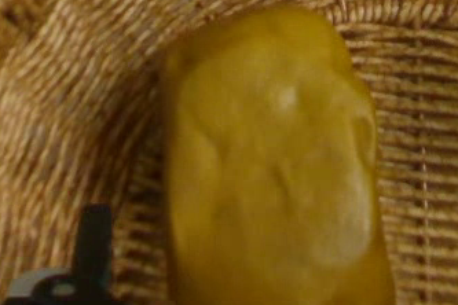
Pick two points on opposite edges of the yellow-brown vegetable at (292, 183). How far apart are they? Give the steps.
True size ≈ 4.8 cm
Opposite edges: (168, 190), (374, 179)
Size in pixels = √((374 - 168)² + (190 - 179)²) = 206 px
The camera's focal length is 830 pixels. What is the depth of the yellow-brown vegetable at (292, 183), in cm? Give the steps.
Distance = focal length × true size / size in pixels = 830 × 4.8 / 206 = 19.3 cm
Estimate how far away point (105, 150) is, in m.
0.23
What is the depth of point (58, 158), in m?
0.22
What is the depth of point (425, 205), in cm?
23.4
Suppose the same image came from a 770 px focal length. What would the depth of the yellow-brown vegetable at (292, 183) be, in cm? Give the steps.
Distance = focal length × true size / size in pixels = 770 × 4.8 / 206 = 17.9 cm
